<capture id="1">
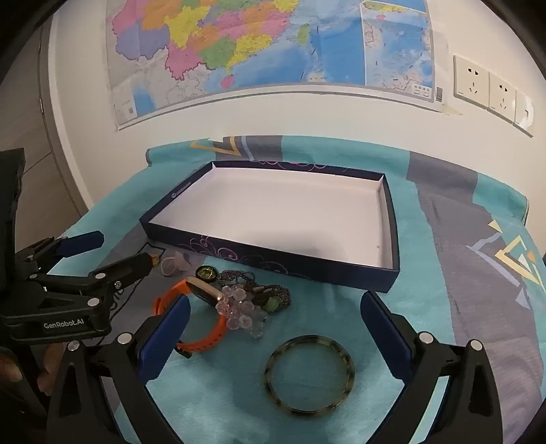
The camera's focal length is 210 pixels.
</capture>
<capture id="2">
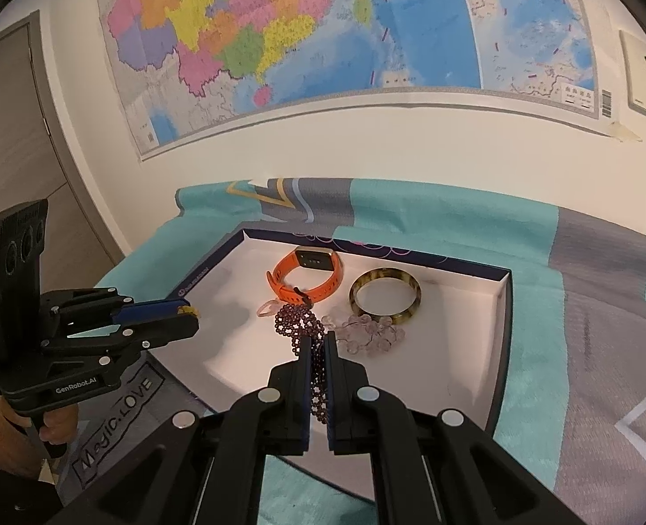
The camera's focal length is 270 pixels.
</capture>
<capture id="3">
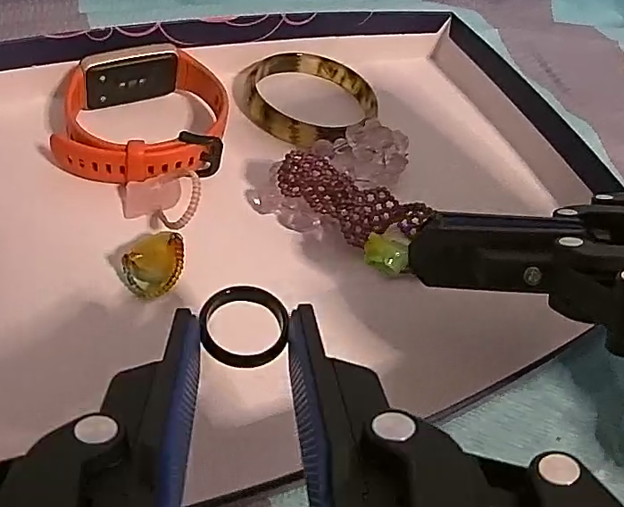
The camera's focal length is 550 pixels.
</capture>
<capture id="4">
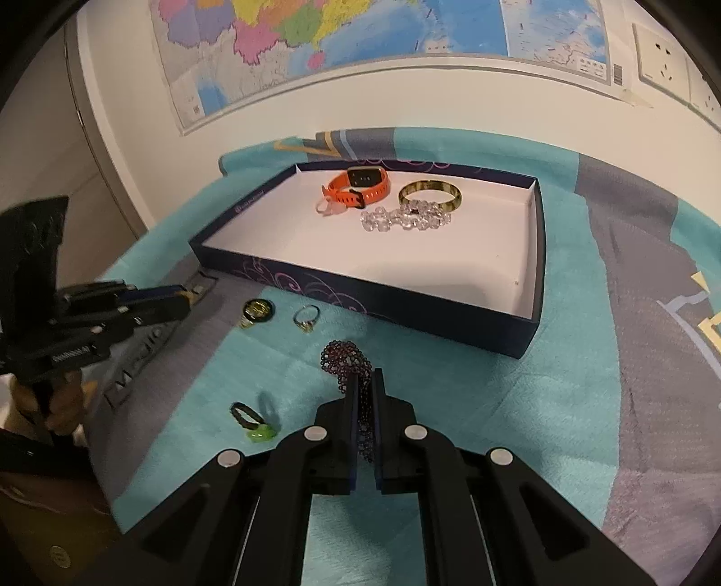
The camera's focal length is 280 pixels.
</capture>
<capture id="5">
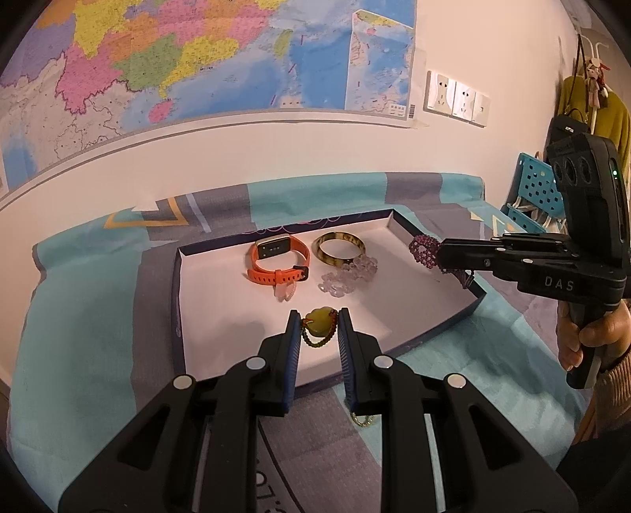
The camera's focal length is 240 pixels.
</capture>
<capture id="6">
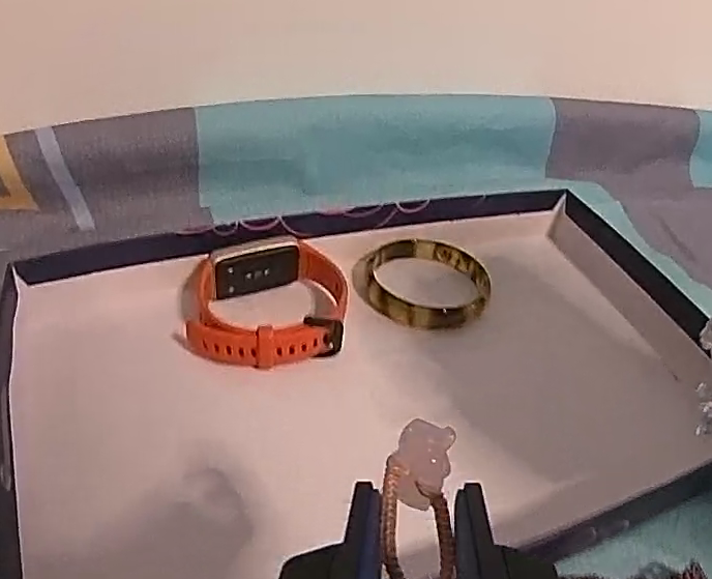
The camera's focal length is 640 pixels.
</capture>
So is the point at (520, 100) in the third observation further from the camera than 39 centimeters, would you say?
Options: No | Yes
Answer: No
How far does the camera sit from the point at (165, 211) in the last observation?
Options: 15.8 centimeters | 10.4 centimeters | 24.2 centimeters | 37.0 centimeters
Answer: 37.0 centimeters
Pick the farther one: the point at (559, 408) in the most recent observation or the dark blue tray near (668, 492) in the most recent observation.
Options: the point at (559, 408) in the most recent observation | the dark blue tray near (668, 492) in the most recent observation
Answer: the point at (559, 408) in the most recent observation
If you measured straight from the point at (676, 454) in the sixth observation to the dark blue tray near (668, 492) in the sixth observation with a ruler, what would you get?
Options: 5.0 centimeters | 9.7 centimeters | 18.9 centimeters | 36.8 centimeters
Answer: 5.0 centimeters
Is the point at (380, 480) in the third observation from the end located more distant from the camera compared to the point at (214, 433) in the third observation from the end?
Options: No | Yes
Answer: No
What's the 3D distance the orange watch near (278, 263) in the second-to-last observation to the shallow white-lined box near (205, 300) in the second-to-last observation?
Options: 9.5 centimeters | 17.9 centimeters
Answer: 9.5 centimeters
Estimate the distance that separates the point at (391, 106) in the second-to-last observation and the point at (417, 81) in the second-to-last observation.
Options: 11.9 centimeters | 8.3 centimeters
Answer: 8.3 centimeters
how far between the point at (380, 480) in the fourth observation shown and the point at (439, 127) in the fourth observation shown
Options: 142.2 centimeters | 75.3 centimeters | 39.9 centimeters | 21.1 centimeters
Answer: 39.9 centimeters
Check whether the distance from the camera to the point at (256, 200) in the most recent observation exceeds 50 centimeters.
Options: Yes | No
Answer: No
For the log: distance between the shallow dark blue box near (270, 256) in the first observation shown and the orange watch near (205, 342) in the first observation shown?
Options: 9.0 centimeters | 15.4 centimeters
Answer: 9.0 centimeters
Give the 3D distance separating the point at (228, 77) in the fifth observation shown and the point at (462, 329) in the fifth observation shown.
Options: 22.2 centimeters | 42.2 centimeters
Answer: 42.2 centimeters
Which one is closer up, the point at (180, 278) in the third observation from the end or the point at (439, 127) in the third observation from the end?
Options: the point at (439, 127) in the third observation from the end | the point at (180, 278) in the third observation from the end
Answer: the point at (180, 278) in the third observation from the end
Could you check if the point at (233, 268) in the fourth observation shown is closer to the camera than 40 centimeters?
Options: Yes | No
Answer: Yes
